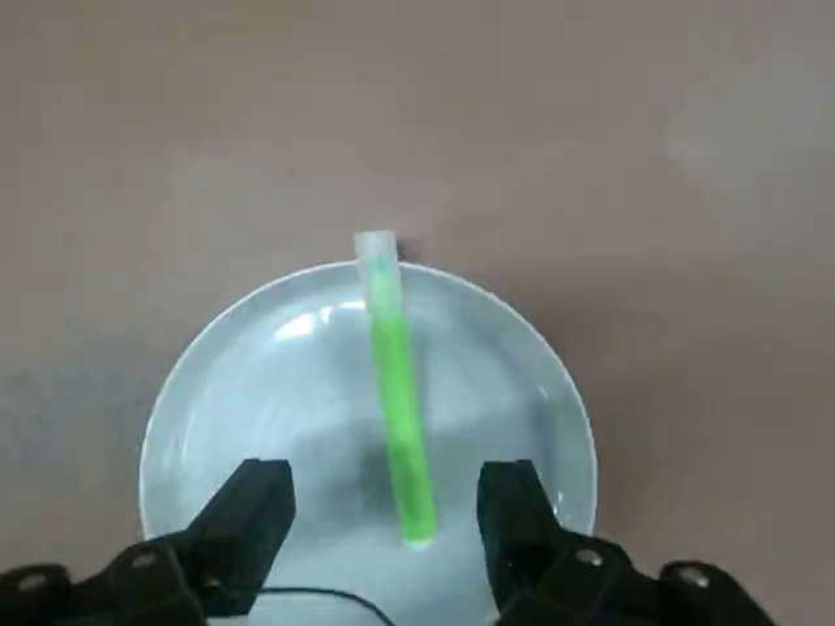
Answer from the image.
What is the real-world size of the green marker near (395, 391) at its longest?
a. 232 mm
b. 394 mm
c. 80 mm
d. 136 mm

d

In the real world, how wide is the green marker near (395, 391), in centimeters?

1.7 cm

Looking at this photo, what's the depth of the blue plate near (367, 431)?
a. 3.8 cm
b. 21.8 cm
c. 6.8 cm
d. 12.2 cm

b

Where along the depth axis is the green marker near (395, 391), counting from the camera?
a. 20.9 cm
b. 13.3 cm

a

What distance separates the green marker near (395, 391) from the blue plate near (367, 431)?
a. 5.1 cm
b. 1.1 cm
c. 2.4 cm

c

